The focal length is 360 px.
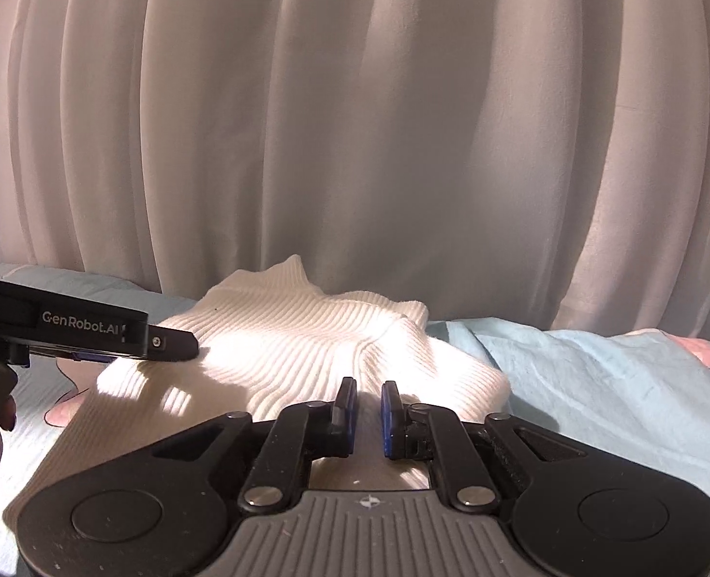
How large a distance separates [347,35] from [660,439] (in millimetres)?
431

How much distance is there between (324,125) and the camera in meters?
0.339

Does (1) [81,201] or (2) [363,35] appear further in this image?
(1) [81,201]

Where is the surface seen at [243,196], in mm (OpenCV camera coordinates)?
(-128, -107, 391)

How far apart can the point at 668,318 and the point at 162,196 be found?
0.653 meters

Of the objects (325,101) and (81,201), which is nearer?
(325,101)

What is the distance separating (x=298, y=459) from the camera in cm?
6.7

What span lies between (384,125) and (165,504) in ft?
1.163

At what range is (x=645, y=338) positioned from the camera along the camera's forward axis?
24.9 centimetres

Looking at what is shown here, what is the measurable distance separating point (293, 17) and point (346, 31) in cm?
5.6

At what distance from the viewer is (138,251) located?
17.70 inches

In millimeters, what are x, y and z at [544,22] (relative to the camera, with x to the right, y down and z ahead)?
(185, -274, 251)

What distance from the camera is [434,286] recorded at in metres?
0.407

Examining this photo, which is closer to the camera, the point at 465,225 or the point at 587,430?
the point at 587,430

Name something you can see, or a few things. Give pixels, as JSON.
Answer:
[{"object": "white ribbed sweater", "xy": [288, 336]}]

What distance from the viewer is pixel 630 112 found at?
0.263 metres

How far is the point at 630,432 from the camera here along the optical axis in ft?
0.561

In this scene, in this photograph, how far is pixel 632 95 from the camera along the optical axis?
0.832ft
